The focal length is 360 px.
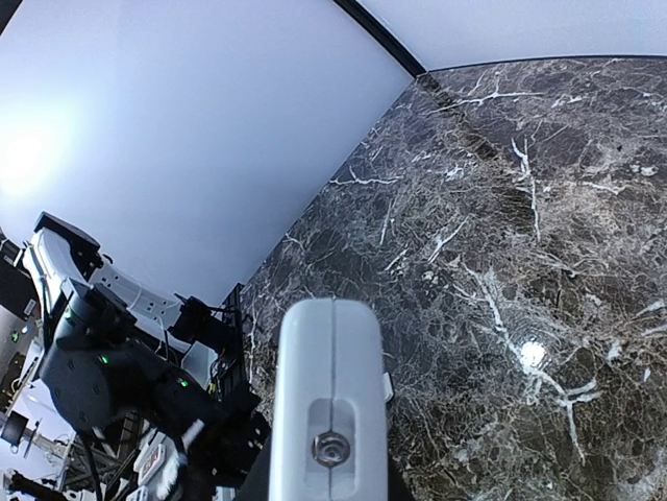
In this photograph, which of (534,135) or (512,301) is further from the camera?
(534,135)

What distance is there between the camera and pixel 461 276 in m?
0.346

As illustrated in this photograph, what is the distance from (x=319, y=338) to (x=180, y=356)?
3.275ft

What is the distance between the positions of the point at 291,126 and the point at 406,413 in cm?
68.3

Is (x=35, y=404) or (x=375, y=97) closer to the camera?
(x=375, y=97)

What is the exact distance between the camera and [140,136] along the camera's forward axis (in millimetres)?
723

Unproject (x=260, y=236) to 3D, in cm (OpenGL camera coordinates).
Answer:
(-15.7, 3.7, -87.2)

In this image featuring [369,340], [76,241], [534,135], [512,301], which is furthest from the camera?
[76,241]

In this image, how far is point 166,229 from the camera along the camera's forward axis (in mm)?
814

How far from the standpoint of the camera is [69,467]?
2.322 meters

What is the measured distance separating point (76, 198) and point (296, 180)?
557mm

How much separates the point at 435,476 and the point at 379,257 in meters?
0.300

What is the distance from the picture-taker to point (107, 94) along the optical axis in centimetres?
66.9

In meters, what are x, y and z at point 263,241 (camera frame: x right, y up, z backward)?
(-0.150, 0.024, -0.877)

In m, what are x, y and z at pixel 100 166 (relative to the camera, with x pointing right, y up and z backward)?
(-0.531, 0.202, -0.721)

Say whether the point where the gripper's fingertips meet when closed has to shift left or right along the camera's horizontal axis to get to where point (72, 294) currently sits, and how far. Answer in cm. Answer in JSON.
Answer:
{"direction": "left", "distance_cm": 23.7}

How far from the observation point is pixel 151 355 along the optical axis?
0.286 meters

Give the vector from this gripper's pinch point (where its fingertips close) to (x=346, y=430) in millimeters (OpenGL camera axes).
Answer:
(3, 25, 45)

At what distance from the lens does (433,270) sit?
1.259 feet

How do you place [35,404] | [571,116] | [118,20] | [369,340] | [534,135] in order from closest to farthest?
[369,340], [571,116], [534,135], [118,20], [35,404]

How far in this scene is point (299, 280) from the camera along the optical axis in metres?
0.640

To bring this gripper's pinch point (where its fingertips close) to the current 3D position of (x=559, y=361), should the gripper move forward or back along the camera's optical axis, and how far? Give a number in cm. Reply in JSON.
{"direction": "forward", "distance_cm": 12.1}

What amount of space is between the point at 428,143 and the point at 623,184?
35.3 cm

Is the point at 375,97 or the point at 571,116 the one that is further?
the point at 375,97

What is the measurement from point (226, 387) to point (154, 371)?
37.7 centimetres

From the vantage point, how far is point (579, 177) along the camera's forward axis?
27.9 cm

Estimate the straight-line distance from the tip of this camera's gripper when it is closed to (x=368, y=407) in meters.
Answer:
0.050
